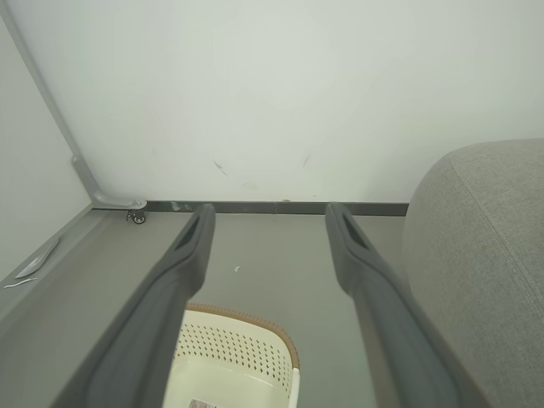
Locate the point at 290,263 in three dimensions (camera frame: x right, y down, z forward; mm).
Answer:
(48, 154, 728)

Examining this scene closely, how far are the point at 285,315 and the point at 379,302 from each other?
58.0 centimetres

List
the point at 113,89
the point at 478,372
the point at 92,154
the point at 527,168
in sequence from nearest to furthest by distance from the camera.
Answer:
1. the point at 478,372
2. the point at 527,168
3. the point at 113,89
4. the point at 92,154

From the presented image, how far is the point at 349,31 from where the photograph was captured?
569 millimetres

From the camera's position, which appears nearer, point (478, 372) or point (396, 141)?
point (478, 372)

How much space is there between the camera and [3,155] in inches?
25.90

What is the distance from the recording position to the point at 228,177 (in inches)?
33.13

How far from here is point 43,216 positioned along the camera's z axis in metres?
0.77

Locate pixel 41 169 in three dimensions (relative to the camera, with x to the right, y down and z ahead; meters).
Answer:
(-0.666, -0.101, 0.756)

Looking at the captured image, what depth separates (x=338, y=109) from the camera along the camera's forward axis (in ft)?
2.19

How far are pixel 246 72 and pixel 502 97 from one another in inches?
21.63

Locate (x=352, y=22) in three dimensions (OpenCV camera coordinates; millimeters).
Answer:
(160, -362, 559)

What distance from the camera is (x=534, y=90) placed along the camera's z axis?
572mm

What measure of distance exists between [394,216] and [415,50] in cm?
42.5

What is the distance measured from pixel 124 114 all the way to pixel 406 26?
2.374 feet

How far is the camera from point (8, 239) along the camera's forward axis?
67.7 cm

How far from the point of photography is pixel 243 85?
67.3 cm

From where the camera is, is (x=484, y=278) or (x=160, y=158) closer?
(x=484, y=278)

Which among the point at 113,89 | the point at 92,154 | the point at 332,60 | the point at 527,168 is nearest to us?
the point at 527,168

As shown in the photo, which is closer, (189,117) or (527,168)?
(527,168)

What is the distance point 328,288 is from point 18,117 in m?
0.92

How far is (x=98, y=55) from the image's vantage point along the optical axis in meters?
0.68

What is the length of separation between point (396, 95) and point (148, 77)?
604 millimetres
